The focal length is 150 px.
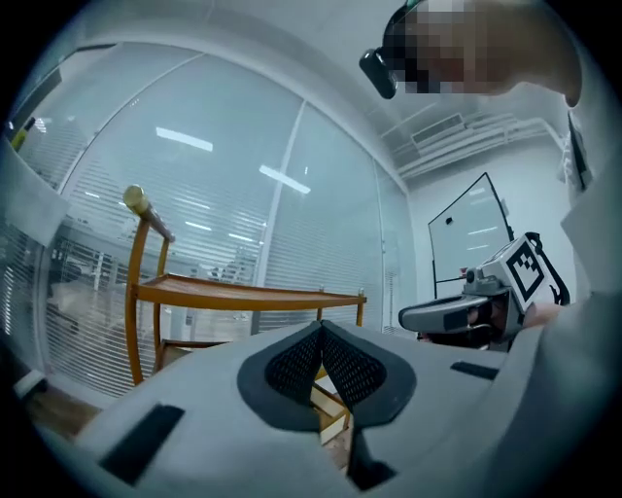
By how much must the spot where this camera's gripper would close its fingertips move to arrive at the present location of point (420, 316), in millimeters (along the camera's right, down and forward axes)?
(114, 23, 27)

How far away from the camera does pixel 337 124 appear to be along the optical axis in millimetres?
1242

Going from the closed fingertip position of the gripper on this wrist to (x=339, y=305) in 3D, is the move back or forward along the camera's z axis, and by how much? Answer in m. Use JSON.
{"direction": "forward", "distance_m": 0.322}

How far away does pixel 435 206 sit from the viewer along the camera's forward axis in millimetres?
1886

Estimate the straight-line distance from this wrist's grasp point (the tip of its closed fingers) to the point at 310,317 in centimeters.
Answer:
73.5

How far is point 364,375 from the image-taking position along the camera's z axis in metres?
0.06

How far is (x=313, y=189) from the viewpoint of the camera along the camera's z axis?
35.58 inches

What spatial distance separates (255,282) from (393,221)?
5.277 feet

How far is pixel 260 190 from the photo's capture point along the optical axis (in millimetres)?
694

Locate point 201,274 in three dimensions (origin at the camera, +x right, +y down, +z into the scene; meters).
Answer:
(-0.446, 0.101, 0.502)

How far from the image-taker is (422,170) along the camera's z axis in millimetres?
1926

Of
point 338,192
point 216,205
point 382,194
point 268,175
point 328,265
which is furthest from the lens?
point 382,194

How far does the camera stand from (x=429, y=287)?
5.657 feet

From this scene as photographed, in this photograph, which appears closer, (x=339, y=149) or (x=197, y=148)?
(x=197, y=148)

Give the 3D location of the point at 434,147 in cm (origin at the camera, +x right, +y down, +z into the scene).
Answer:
(185.4, -156.1, 157.5)

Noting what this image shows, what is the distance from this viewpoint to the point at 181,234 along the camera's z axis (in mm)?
467

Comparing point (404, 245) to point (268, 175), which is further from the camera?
point (404, 245)

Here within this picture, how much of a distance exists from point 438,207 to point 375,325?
2084mm

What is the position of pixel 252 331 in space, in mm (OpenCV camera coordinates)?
(-268, 359, 570)

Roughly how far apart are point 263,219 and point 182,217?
14.22 inches

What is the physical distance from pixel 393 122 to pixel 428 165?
0.89 m

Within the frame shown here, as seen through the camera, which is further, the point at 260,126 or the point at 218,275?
the point at 260,126

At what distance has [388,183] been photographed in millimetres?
1713

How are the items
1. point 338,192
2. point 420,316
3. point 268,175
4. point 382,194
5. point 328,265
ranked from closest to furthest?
1. point 420,316
2. point 268,175
3. point 328,265
4. point 338,192
5. point 382,194

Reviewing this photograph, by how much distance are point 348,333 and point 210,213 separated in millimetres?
682

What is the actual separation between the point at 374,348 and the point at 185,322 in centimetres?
68.4

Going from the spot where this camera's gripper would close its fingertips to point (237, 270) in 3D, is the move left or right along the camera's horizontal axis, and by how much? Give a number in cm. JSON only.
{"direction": "left", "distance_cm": 33.3}
